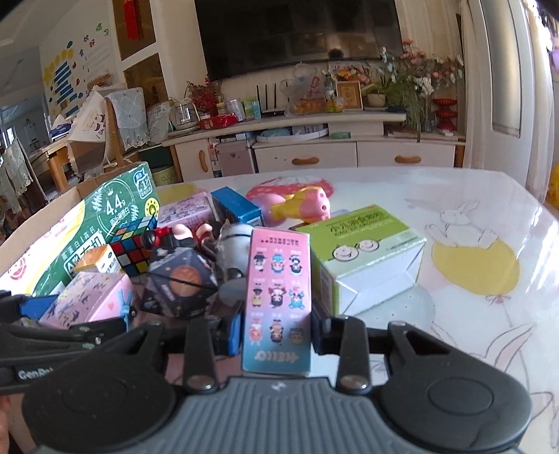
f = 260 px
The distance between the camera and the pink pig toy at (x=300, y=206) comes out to 24.4 centimetres.
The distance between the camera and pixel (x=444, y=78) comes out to 92.3 centimetres.
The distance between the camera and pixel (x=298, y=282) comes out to 11.9 centimetres.
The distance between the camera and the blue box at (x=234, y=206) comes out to 27.0 centimetres.
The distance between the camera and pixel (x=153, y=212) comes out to 36.8 centimetres.
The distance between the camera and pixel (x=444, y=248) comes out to 22.9 centimetres.
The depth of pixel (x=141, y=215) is 34.0 centimetres.
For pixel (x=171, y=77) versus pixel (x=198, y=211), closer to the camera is pixel (x=198, y=211).
